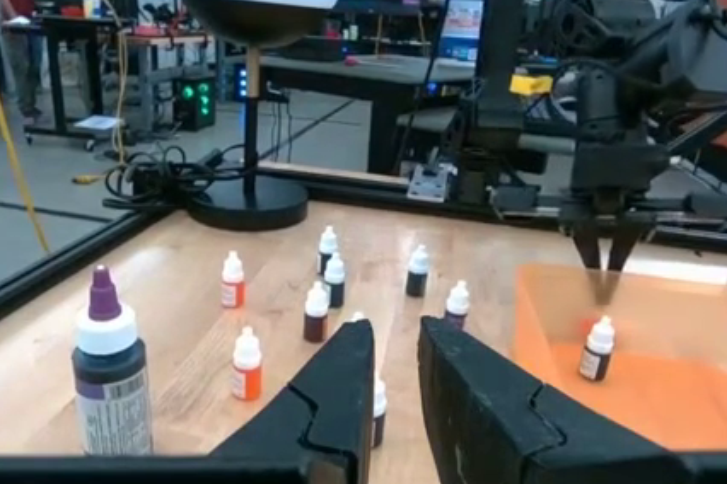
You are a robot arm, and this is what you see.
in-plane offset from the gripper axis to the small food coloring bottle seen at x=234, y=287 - 10.1 centimetres to the left; 14.7 centimetres down
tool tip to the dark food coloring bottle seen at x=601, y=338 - 34.2 centimetres
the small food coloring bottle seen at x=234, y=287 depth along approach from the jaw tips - 33.3 centimetres
